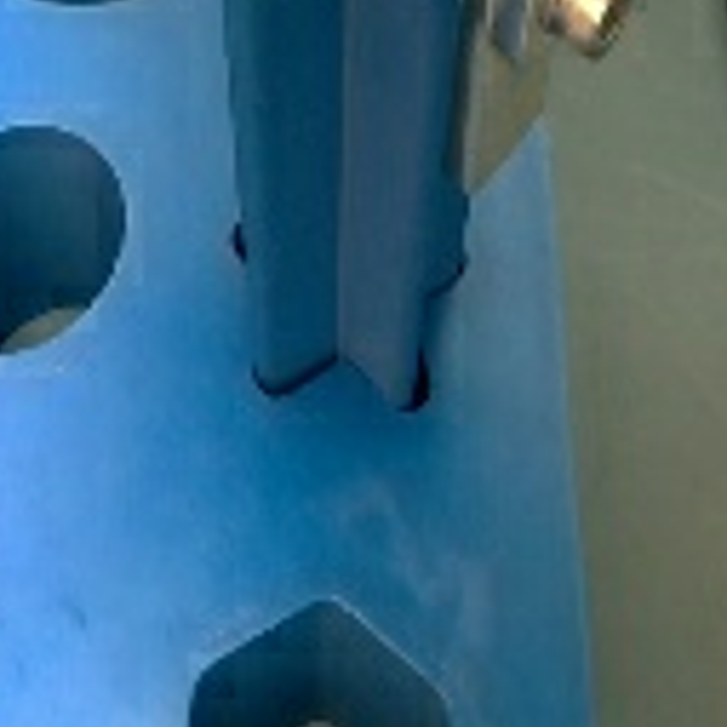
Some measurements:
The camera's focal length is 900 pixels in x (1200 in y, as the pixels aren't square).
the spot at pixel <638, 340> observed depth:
23.4cm.
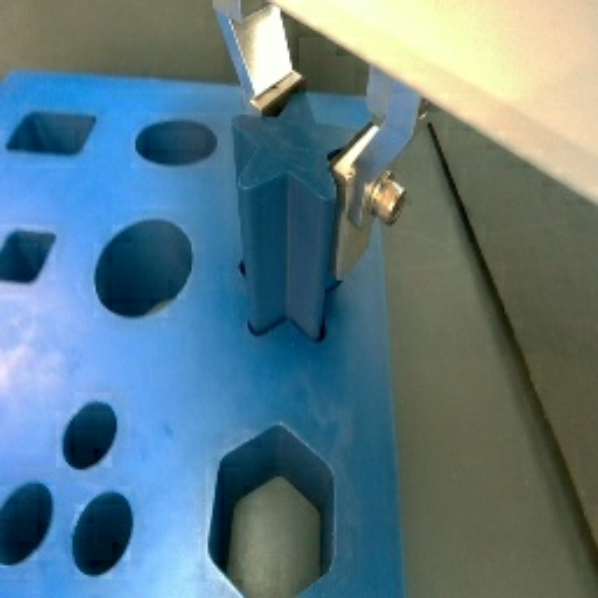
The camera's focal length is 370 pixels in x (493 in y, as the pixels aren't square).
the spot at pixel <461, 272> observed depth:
23.2cm.
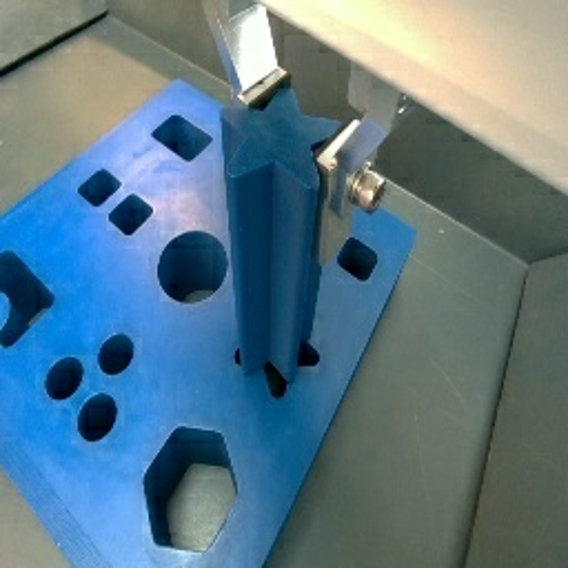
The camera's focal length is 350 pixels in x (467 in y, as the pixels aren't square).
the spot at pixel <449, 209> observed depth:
31.6cm.
